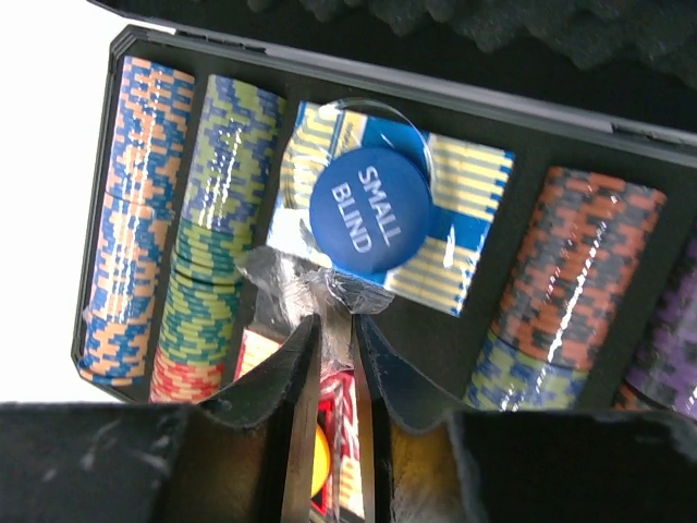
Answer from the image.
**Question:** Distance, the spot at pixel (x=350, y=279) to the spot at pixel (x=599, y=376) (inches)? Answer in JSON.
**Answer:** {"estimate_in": 4.0}

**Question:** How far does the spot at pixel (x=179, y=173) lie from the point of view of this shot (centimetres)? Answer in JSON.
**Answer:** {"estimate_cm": 21.5}

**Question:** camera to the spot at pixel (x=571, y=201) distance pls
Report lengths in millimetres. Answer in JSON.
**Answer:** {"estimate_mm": 145}

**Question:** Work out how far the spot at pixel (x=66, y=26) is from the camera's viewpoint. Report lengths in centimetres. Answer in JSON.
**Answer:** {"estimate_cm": 29.4}

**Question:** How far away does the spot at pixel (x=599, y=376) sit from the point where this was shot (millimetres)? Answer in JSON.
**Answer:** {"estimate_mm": 160}

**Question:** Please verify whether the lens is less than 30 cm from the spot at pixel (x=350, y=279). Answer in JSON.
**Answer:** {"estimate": true}

